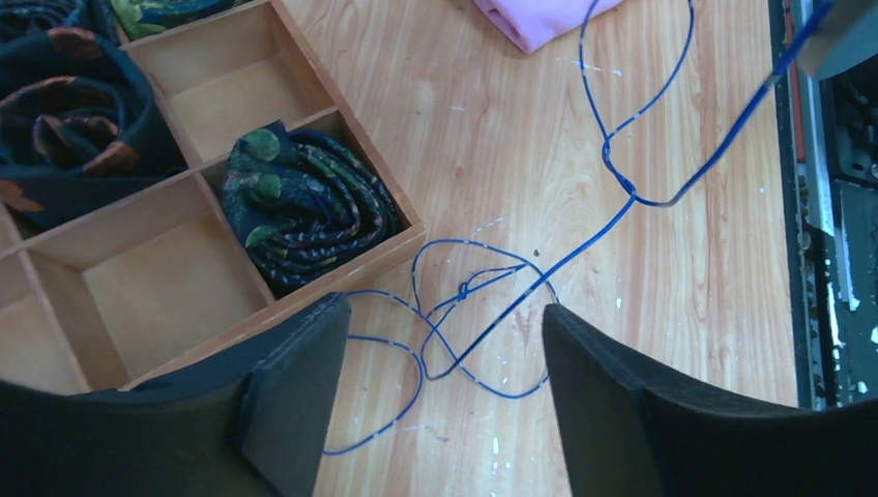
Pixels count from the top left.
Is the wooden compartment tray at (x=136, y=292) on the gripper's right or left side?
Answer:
left
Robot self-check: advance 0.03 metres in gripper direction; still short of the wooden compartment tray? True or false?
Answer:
true
